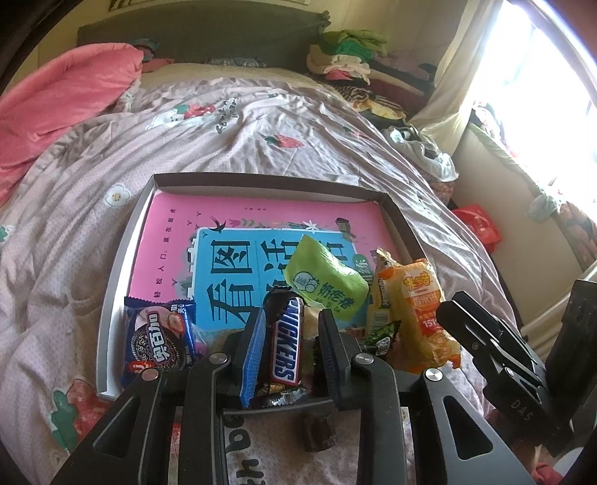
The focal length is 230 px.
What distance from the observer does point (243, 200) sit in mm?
256

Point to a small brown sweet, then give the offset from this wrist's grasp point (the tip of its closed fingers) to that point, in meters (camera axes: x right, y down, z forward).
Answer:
[317, 435], offset (0.016, 0.090, -0.007)

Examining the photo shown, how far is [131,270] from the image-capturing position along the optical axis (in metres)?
0.17

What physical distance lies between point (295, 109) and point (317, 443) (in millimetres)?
692

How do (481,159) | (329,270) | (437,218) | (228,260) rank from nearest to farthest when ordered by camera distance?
1. (329,270)
2. (228,260)
3. (437,218)
4. (481,159)

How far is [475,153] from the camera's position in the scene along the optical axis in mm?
1142

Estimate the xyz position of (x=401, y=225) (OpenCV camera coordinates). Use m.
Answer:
(0.136, -0.037, 0.270)

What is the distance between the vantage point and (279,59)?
1.32 meters

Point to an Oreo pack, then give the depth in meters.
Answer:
(159, 339), 0.127 meters

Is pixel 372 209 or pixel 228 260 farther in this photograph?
pixel 372 209

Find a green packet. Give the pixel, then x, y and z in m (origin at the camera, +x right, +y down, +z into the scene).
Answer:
(324, 279), at (0.021, 0.017, 0.163)

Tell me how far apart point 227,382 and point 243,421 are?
0.286ft

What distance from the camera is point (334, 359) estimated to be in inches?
3.22

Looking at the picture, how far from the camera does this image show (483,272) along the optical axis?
0.29 meters

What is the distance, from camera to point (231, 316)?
0.17 metres

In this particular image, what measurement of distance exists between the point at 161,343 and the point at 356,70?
1.70 m

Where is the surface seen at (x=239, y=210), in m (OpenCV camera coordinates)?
(-0.060, -0.049, 0.245)

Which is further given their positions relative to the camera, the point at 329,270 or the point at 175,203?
the point at 175,203

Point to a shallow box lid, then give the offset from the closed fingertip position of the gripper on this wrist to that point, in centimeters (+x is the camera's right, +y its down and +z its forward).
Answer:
(123, 239), offset (-14.6, -4.9, 2.8)

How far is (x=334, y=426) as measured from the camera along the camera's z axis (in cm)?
14.1

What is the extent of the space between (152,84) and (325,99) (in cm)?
66.1
